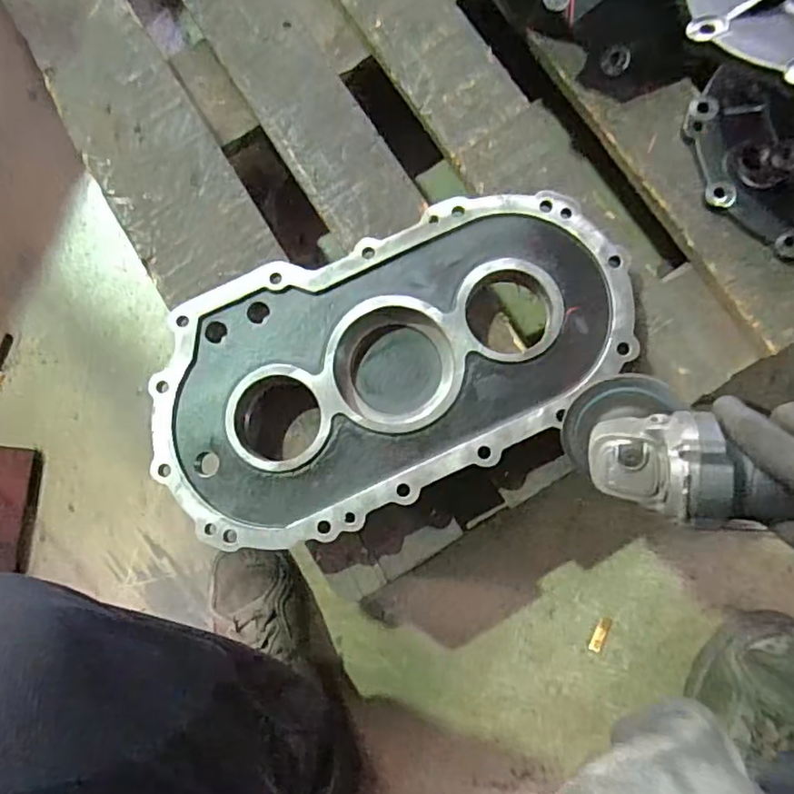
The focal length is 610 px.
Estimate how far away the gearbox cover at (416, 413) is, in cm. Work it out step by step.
Edge pixels: (150, 473), (623, 254)
True span: about 44.3 cm
Span in the image = sqrt((623 - 150)^2 + (473 - 254)^2) = 521 px
Depth = focal length * true span / span in the image = 610 * 44.3 / 521 = 51.9 cm
